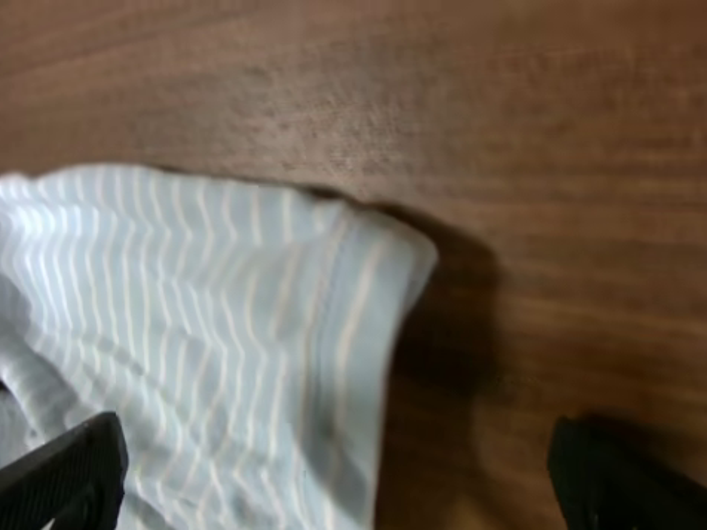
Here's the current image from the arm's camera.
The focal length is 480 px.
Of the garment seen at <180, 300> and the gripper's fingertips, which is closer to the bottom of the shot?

the gripper's fingertips

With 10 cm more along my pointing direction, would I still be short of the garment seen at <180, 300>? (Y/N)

N

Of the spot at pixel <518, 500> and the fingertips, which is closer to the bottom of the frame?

the spot at pixel <518, 500>

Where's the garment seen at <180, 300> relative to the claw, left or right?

left

